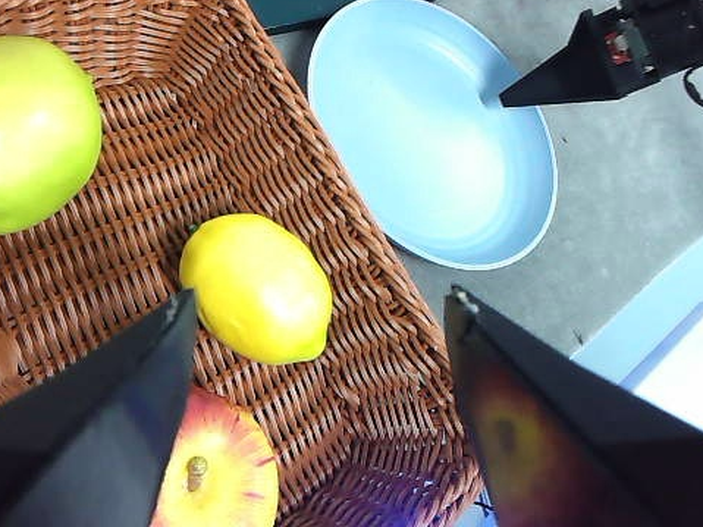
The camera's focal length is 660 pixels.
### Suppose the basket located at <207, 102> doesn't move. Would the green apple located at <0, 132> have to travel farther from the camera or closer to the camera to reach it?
Farther.

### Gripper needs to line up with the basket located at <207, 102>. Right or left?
Left.

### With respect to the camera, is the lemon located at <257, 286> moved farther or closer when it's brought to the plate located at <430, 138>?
Farther.

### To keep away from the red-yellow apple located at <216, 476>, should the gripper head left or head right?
Right.

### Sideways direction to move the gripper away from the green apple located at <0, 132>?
Right.

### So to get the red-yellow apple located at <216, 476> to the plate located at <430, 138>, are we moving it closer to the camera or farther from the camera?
Farther.

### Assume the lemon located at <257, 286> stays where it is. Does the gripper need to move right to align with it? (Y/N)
N.

